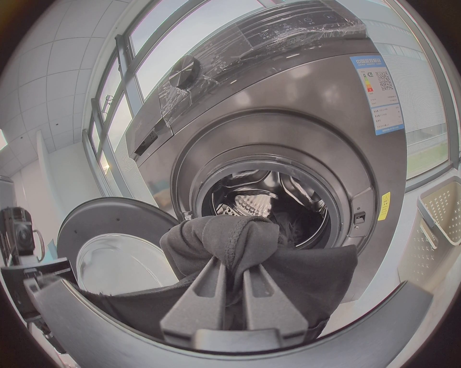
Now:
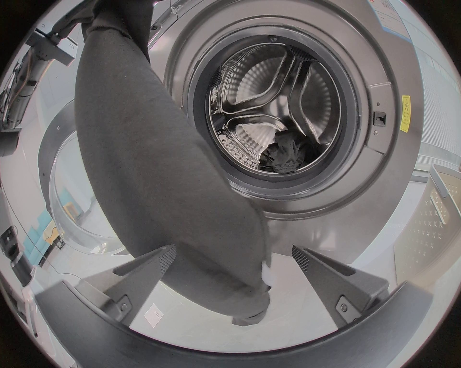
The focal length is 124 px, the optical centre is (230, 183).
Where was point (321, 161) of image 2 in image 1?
[314, 240]
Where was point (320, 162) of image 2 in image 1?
[313, 242]
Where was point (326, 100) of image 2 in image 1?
hidden
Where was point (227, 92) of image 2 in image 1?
hidden
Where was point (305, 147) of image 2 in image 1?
[300, 218]
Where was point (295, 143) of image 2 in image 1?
[290, 224]
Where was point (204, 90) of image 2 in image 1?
[209, 197]
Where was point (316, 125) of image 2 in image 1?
[307, 189]
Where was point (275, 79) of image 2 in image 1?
hidden
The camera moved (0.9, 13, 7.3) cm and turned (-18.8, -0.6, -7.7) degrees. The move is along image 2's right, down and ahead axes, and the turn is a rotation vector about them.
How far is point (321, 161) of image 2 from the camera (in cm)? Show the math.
Same point in image 1: (314, 240)
Lens distortion: too large to triangulate
Depth ≈ 23.0 cm
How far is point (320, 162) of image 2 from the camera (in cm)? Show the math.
Same point in image 1: (313, 242)
Lens distortion: too large to triangulate
Depth ≈ 23.0 cm
